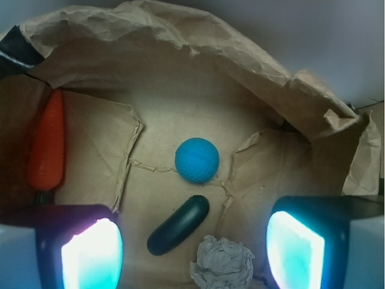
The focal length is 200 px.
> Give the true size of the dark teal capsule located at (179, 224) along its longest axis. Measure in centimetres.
7.6 cm
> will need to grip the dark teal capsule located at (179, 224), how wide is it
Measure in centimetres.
2.5 cm
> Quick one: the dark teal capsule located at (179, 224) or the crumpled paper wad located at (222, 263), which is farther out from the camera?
the dark teal capsule
